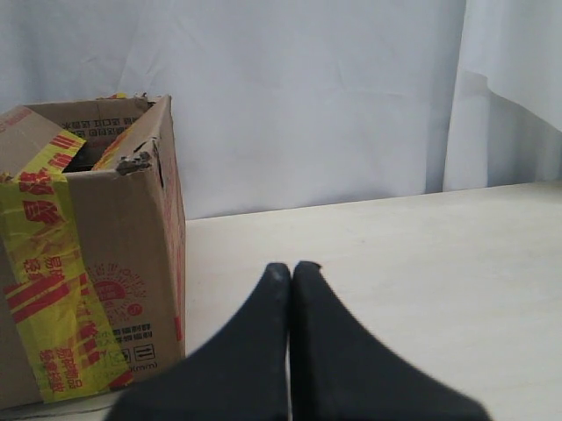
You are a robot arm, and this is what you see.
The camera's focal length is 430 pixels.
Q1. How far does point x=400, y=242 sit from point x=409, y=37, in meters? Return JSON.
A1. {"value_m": 0.291}

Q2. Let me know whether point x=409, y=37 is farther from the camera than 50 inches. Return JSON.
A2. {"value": false}

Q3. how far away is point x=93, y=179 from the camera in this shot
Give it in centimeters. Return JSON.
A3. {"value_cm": 29.0}

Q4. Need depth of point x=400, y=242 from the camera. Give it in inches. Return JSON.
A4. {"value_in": 21.6}

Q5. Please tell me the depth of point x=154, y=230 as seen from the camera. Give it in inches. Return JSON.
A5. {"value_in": 12.4}

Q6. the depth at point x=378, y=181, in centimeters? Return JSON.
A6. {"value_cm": 69.1}

